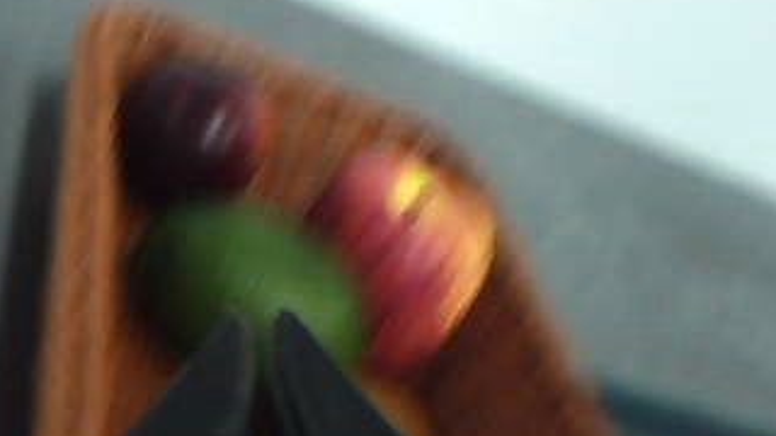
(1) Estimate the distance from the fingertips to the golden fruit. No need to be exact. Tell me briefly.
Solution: The fingertips are 23 centimetres from the golden fruit.
